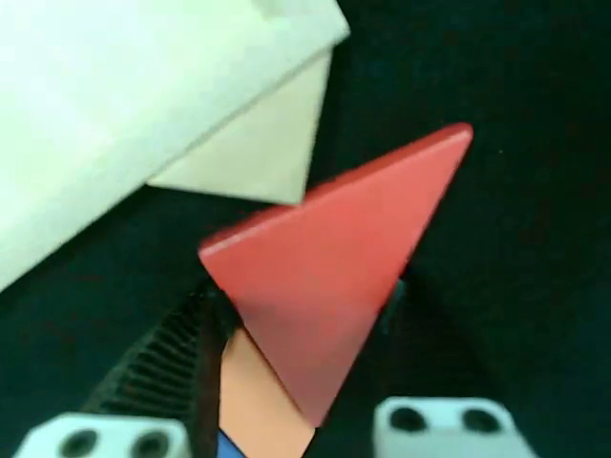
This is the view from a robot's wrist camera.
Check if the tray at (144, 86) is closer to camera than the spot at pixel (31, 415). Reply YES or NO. YES
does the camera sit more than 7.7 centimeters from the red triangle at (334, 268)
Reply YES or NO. YES
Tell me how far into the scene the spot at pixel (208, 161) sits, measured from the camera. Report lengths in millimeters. 105 millimeters
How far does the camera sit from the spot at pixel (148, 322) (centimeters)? 12.7 centimeters
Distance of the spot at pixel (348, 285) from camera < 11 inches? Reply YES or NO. YES
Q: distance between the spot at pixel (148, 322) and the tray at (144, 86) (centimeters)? 6.7 centimeters
